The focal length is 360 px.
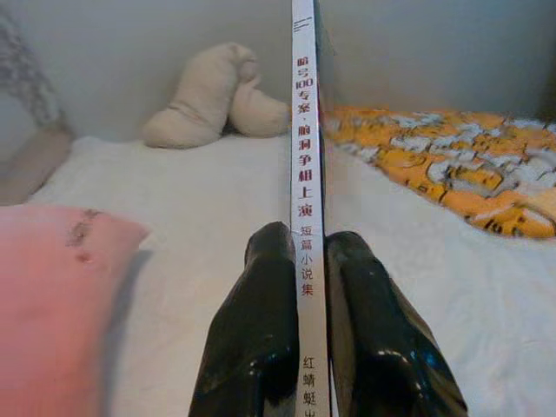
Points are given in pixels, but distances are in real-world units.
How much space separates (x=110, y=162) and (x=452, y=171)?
0.866 metres

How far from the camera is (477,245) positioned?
0.557 m

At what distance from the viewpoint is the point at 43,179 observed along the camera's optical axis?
0.847 m

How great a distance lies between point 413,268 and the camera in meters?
0.504

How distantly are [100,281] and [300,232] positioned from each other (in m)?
0.311

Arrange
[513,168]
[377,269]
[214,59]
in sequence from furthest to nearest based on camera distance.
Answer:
[214,59] → [513,168] → [377,269]

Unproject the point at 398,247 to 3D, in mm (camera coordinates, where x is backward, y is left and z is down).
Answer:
(-557, -186, 58)

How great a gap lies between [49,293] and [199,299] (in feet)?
0.600

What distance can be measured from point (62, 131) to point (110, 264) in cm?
94.1

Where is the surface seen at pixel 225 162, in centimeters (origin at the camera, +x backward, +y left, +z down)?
(-92.8, 14.4, -12.7)

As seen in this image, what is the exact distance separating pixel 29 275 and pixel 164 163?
2.147 feet

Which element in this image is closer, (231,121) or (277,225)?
(277,225)

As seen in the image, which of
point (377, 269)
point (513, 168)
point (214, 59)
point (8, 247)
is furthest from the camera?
point (214, 59)

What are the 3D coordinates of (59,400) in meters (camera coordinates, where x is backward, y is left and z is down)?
(-0.239, 0.150, 0.129)

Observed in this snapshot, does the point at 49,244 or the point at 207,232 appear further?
the point at 207,232

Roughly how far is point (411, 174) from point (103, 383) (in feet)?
2.344

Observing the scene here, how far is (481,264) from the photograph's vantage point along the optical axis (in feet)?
1.678

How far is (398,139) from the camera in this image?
105.9 cm

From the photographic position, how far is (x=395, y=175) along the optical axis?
81.6 centimetres

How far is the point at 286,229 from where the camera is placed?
0.303ft

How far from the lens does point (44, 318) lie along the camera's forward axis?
0.899 ft

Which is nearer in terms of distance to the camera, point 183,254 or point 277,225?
point 277,225

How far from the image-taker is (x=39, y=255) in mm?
323
